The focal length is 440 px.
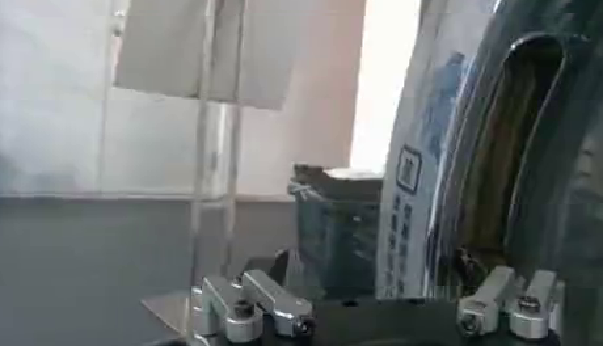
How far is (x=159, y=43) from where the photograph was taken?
44.99 inches

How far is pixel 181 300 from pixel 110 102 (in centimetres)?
144.5

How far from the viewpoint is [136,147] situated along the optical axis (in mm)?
2503

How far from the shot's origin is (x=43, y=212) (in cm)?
216.5

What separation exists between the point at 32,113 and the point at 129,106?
0.44 metres

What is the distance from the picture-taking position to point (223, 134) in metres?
2.60

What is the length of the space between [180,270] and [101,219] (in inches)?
29.18

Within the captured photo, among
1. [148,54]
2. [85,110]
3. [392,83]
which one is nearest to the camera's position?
[148,54]

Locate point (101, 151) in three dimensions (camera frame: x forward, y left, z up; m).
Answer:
(2.441, 1.053, 0.117)

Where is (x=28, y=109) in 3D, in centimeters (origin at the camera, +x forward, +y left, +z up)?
(229.7, 134.0, 31.6)

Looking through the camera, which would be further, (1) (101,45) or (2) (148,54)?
(1) (101,45)

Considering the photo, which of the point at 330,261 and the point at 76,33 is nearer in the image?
the point at 330,261

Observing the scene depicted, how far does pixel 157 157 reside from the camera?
100.28 inches

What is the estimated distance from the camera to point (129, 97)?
244.1 centimetres

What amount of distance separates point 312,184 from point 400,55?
0.71 meters

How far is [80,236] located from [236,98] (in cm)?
103.5

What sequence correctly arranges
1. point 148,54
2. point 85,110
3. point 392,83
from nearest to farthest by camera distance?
point 148,54, point 392,83, point 85,110

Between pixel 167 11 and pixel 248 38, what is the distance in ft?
0.73

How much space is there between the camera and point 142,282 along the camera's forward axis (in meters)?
1.47

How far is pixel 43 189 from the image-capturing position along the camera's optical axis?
2394mm

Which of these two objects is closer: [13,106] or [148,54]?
[148,54]

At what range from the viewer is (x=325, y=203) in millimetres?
1375

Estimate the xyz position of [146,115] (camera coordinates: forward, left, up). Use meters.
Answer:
(2.485, 0.842, 0.314)
